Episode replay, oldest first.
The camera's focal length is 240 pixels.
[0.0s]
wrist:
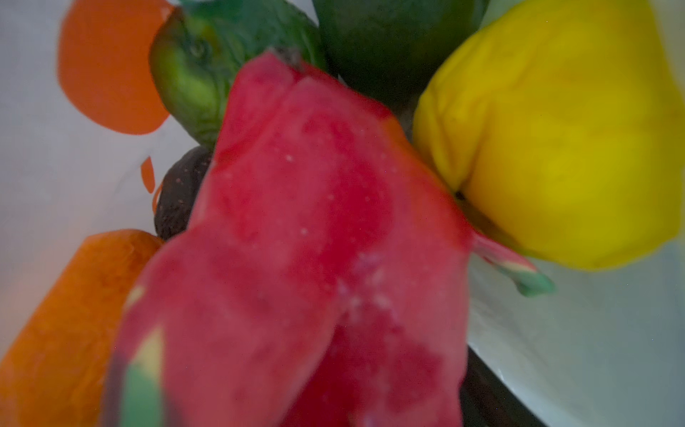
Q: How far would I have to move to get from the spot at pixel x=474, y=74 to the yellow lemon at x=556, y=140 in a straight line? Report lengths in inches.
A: 1
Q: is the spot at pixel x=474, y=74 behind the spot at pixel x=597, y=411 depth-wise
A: no
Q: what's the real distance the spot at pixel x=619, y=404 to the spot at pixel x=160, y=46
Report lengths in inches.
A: 8
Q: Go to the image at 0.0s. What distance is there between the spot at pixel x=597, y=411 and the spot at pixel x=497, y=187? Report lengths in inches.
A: 5
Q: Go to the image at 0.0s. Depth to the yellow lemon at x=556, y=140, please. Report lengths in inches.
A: 2
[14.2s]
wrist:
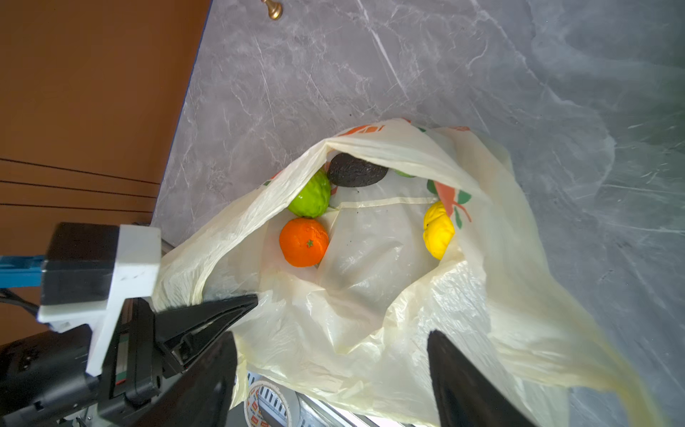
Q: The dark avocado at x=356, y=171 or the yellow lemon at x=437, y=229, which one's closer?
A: yellow lemon
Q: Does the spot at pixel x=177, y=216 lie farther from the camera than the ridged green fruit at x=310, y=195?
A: yes
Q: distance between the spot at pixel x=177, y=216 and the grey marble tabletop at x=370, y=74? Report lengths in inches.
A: 19
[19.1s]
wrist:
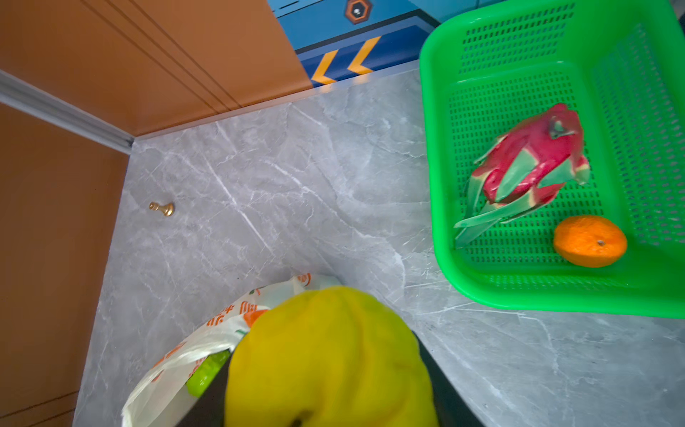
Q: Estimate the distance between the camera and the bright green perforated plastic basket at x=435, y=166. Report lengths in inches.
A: 12
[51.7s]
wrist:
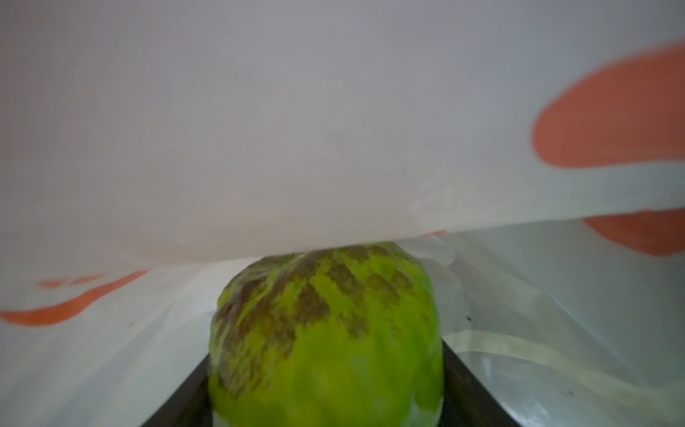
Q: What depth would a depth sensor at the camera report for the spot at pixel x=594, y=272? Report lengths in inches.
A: 4
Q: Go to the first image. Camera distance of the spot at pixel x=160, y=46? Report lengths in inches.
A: 3
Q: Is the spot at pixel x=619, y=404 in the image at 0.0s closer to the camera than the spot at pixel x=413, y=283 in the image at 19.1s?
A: yes
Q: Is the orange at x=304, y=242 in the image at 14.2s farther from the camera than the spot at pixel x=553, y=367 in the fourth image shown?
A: yes
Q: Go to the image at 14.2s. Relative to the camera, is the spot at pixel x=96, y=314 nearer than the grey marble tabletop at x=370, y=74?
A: yes
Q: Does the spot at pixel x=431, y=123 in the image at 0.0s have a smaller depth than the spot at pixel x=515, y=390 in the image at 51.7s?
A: yes
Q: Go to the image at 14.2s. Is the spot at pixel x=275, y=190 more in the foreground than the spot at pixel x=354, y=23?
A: yes
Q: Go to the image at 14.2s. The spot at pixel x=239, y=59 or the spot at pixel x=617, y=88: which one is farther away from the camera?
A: spot at pixel x=239, y=59
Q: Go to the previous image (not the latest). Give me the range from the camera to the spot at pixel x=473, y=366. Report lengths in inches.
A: 13
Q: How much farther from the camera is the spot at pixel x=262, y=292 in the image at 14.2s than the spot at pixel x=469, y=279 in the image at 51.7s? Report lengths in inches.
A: 5
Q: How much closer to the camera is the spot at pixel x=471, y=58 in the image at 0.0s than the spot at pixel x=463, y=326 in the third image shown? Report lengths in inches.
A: 11
